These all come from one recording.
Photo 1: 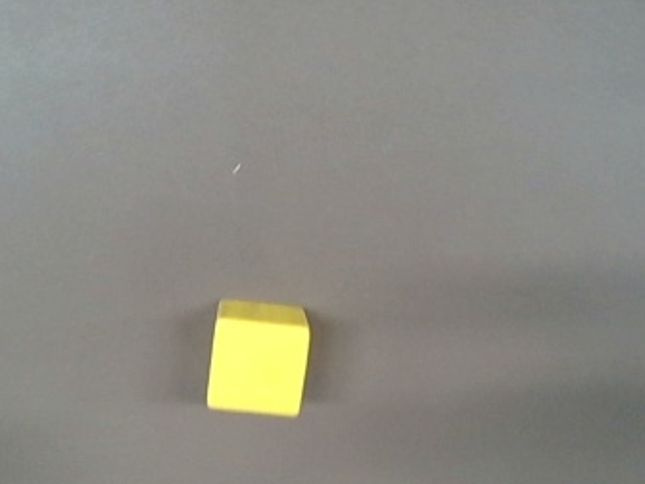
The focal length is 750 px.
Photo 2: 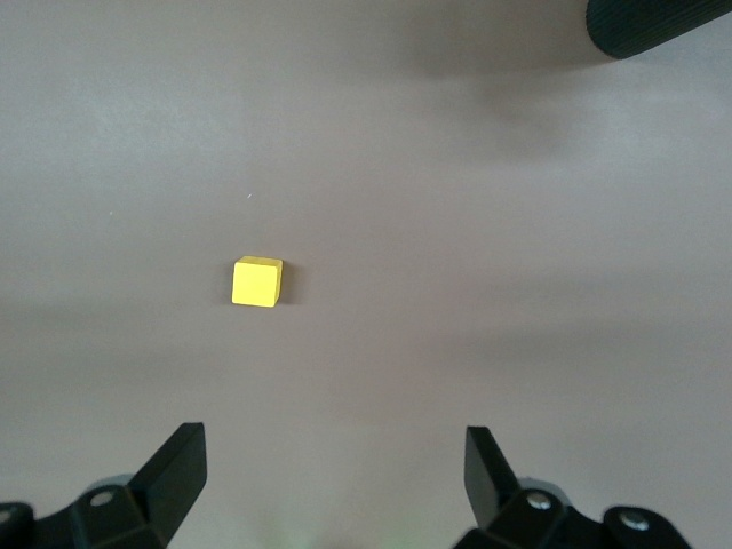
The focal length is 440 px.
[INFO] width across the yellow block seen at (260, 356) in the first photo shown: 53 millimeters.
